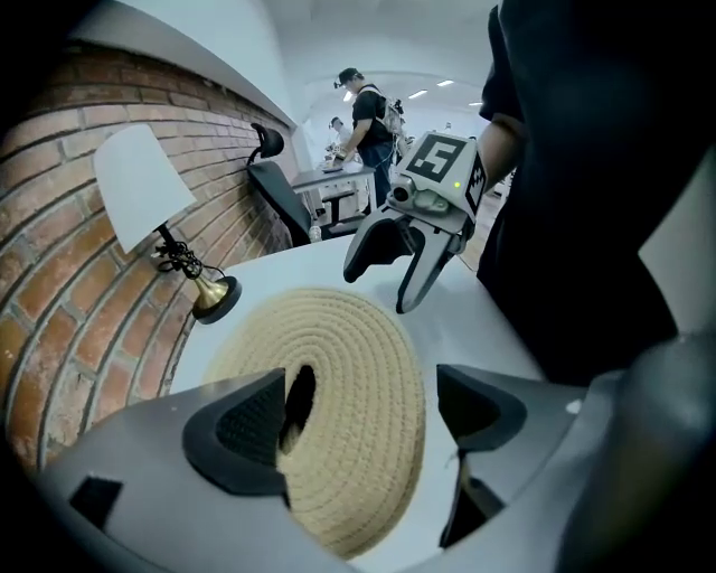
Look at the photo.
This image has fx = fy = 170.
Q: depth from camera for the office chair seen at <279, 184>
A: approximately 773mm
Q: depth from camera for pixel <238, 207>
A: approximately 585mm
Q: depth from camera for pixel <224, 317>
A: approximately 297mm
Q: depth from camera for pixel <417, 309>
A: approximately 260mm
